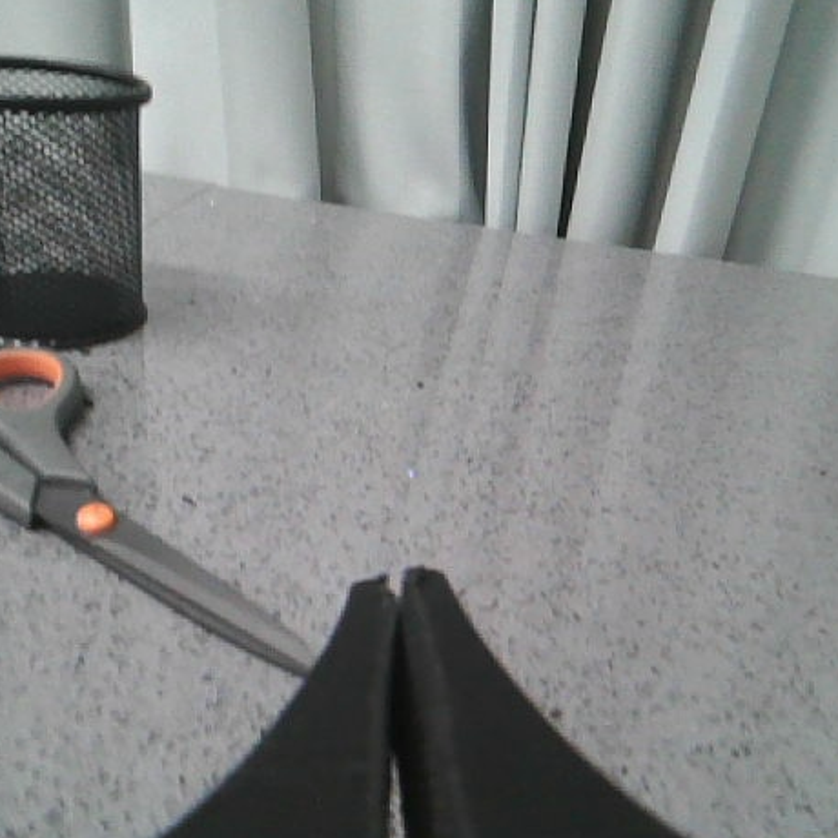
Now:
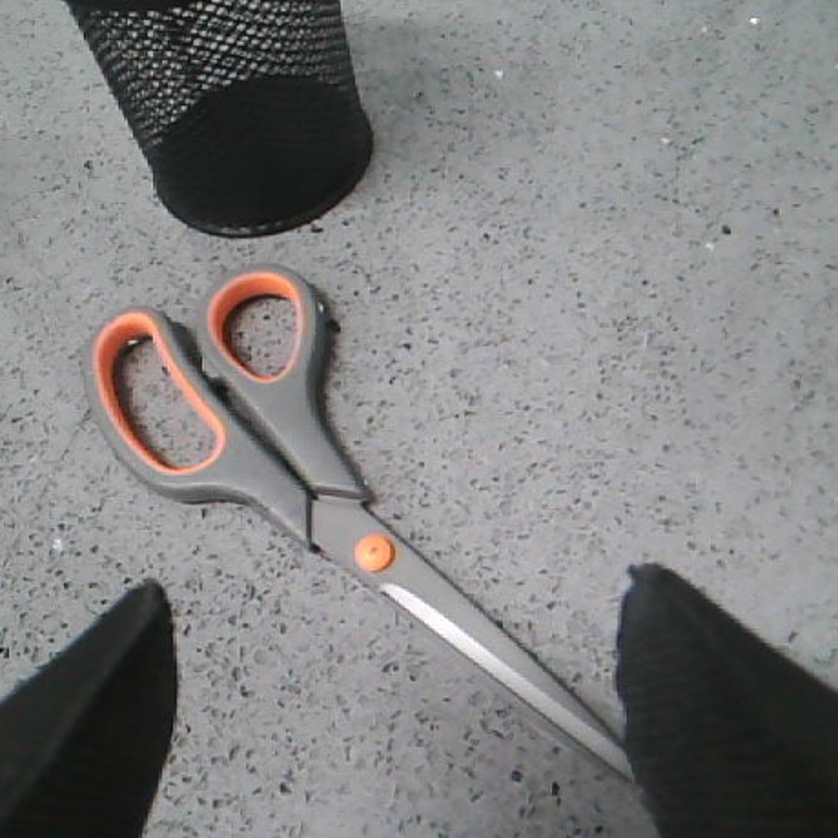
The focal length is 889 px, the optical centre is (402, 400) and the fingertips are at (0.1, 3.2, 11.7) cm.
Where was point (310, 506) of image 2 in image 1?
[38, 486]
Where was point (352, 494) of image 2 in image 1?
[82, 483]
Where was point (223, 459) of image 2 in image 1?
out of view
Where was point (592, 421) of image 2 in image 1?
[309, 468]
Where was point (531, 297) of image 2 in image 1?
[266, 403]
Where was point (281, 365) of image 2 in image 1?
[32, 406]
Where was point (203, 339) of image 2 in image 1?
out of view
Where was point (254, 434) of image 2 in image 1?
out of view
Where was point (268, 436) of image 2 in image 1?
[8, 441]
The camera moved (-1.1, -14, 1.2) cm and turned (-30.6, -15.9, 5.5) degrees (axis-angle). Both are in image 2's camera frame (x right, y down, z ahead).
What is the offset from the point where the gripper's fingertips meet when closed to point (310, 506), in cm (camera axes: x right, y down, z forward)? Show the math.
In image 1: (38, 486)
Lens distortion: small
Without the rotation = (38, 486) rotated by (30.6, 15.9, -5.5) degrees = (275, 19)
Disparity in y = 19 - 506 = -487 px
Pixels from centre = 19 - 400 = -381 px
Depth = (focal length × move down - pixels from centre × move ahead) / disparity = (889 × (-14) - (-381) × 1.2) / (-487) = (-12446 - (-457.2)) / (-487) = -11988.8 / (-487) = 24.6 cm
Right of the camera = (x - centre x) × depth / focal length = (310 - 402) × 24.6 / 889 = -2.5 cm
Down from the camera = (y - centre y) × depth / focal length = (506 - 400) × 24.6 / 889 = 2.9 cm
From the fingertips = (right, down, depth) - fingertips = (-2.5, 2.9, 24.6) - (0.1, 3.2, 11.7) = (-2.6, -0.3, 12.9) cm
Between the fingers? no
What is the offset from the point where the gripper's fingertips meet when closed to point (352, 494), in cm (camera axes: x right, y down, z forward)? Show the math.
In image 1: (82, 483)
Lens distortion: small
Without the rotation = (82, 483) rotated by (30.6, 15.9, -5.5) degrees = (316, 9)
Disparity in y = 9 - 494 = -485 px
Pixels from centre = 9 - 400 = -391 px
Depth = (focal length × move down - pixels from centre × move ahead) / disparity = (889 × (-14) - (-391) × 1.2) / (-485) = (-12446 - (-469.2)) / (-485) = -11976.8 / (-485) = 24.7 cm
Right of the camera = (x - centre x) × depth / focal length = (352 - 402) × 24.7 / 889 = -1.4 cm
Down from the camera = (y - centre y) × depth / focal length = (494 - 400) × 24.7 / 889 = 2.6 cm
From the fingertips = (right, down, depth) - fingertips = (-1.4, 2.6, 24.7) - (0.1, 3.2, 11.7) = (-1.5, -0.6, 13.0) cm
Between the fingers? no
